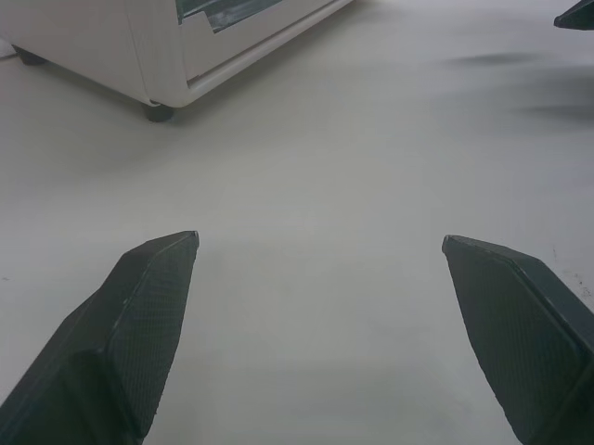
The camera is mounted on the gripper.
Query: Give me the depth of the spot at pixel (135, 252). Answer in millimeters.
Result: 75 mm from the camera.
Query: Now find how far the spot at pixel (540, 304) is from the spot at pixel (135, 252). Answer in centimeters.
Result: Roughly 8 cm in a straight line.
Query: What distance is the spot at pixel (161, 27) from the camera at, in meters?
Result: Approximately 0.16 m.
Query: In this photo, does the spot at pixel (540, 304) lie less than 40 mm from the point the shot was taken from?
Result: No.
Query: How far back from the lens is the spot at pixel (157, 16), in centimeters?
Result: 16 cm or so.
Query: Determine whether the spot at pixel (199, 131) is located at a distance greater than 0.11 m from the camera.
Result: Yes.
